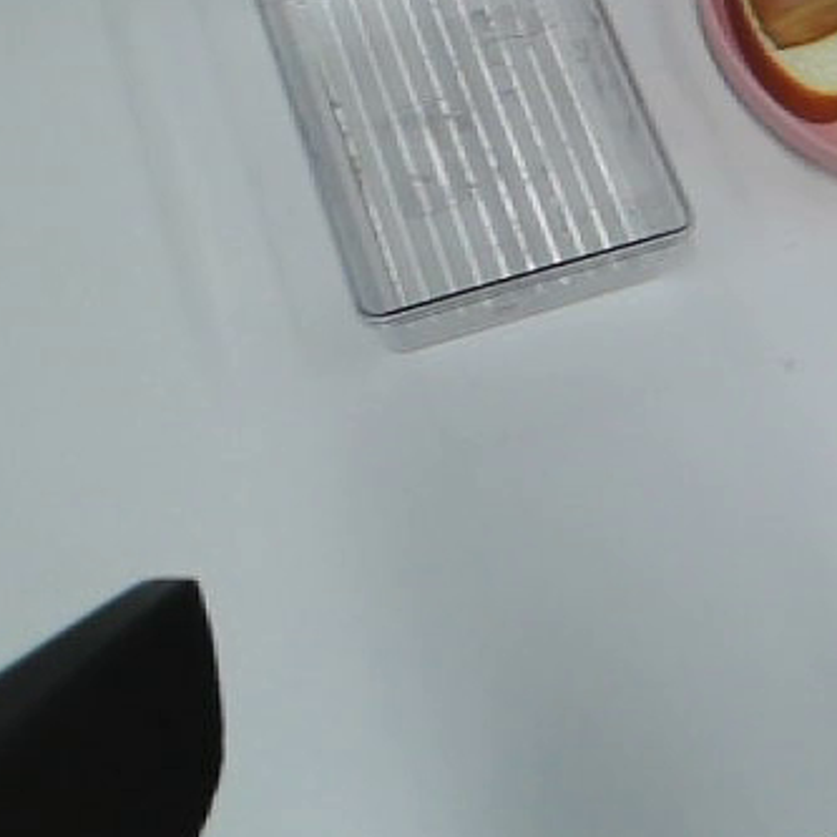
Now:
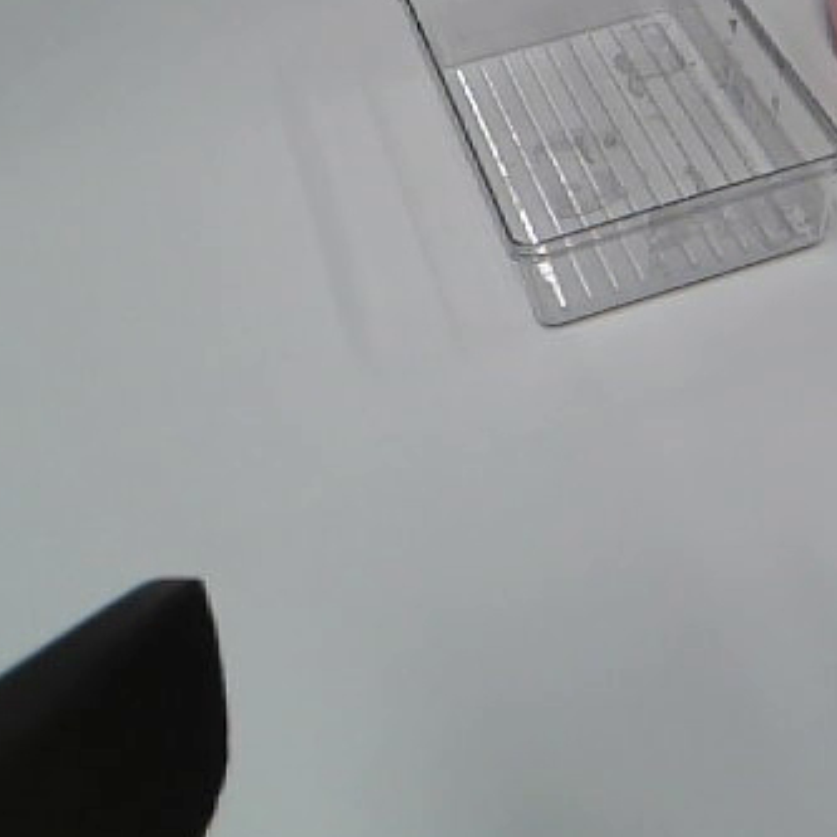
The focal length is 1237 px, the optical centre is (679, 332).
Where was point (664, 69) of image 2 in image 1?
[522, 30]
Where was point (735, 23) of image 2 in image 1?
[596, 22]
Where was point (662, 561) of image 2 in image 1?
[488, 622]
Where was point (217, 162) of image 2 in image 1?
[33, 106]
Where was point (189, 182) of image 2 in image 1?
[4, 131]
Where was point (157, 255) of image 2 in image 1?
out of view
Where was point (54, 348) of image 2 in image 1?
out of view
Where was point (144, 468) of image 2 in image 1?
out of view
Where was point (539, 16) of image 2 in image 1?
out of view
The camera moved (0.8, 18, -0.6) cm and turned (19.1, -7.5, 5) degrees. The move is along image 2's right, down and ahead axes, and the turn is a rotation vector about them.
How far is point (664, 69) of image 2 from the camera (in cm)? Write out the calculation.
Match in image 1: (522, 30)
Lens distortion: small
Corrected for the turn = (522, 30) rotated by (-19.1, 7.5, -5) degrees = (681, 457)
Parallax in y = 457 - 69 = 388 px
Pixels from centre = 457 - 332 = 125 px
Depth = (focal length * move down - pixels from centre * move ahead) / parallax = (1237 * 18 - 125 * (-0.6)) / 388 = (22266 - (-75)) / 388 = 22341 / 388 = 57.6 cm
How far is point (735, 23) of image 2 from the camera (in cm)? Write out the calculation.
Match in image 1: (596, 22)
Lens distortion: small
Corrected for the turn = (596, 22) rotated by (-19.1, 7.5, -5) degrees = (751, 442)
Parallax in y = 442 - 23 = 419 px
Pixels from centre = 442 - 332 = 110 px
Depth = (focal length * move down - pixels from centre * move ahead) / parallax = (1237 * 18 - 110 * (-0.6)) / 419 = (22266 - (-66)) / 419 = 22332 / 419 = 53.3 cm
